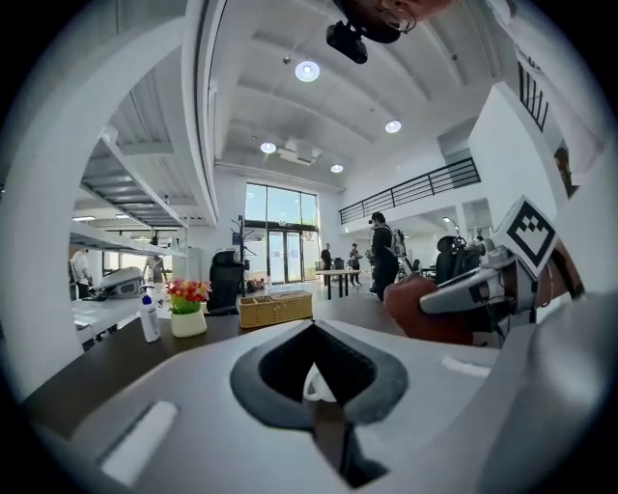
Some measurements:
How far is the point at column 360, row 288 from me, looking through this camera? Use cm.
469.9 centimetres
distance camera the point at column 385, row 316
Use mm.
536 millimetres
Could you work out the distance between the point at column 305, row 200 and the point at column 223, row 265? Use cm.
571.9 centimetres
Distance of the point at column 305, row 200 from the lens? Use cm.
657.3 centimetres
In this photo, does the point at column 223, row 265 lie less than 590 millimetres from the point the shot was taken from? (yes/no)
no
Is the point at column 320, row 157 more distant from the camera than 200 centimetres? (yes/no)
yes
